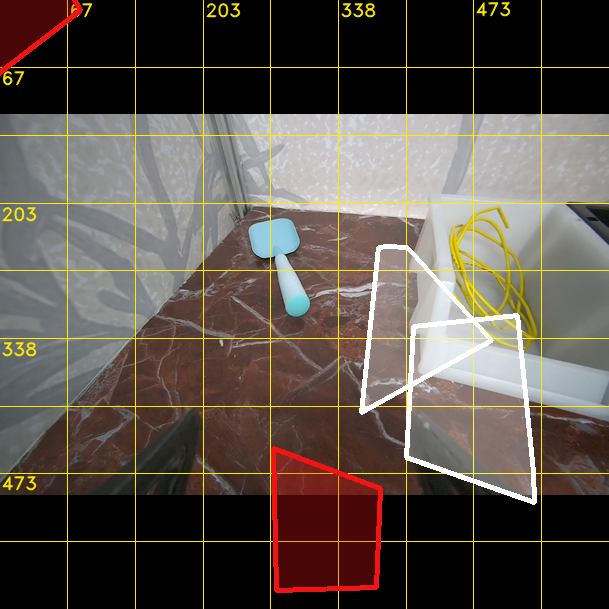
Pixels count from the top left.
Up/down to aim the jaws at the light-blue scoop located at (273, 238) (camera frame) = Up.
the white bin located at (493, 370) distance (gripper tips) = 0.14 m.
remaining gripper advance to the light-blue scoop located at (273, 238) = 0.26 m.
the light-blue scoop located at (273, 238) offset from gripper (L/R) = Left: 0.04 m.
